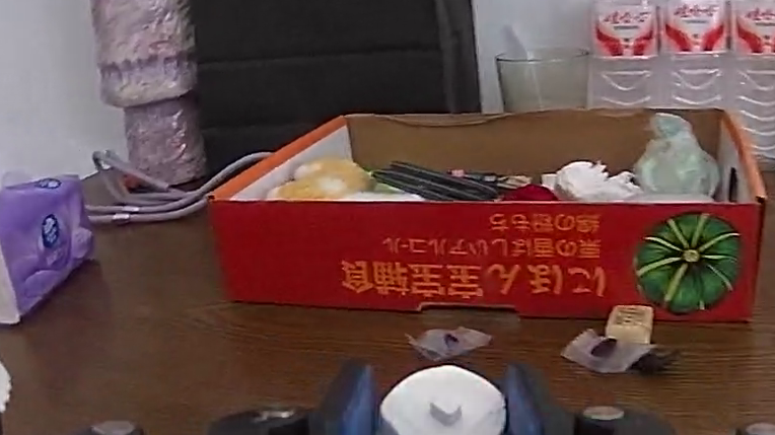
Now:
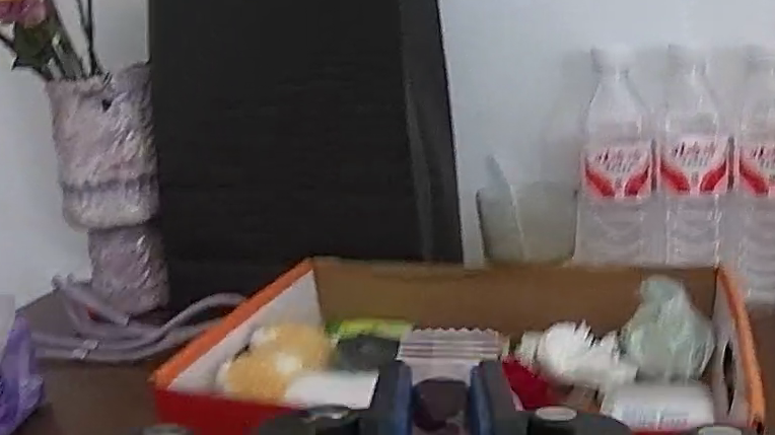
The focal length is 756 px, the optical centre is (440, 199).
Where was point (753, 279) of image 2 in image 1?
[753, 132]
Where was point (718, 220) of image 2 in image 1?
[719, 76]
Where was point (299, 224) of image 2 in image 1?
[332, 84]
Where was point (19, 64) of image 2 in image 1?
out of view
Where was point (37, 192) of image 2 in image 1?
[70, 86]
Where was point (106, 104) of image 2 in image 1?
out of view
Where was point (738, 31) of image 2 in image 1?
out of view
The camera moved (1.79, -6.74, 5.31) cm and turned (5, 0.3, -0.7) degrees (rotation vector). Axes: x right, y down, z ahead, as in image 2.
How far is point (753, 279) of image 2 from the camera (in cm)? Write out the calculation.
In image 1: (753, 132)
Lens distortion: too large to triangulate
Depth by eye ~ 59.0 cm
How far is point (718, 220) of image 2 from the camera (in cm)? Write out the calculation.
In image 1: (719, 76)
Lens distortion: too large to triangulate
Depth by eye ~ 58.1 cm
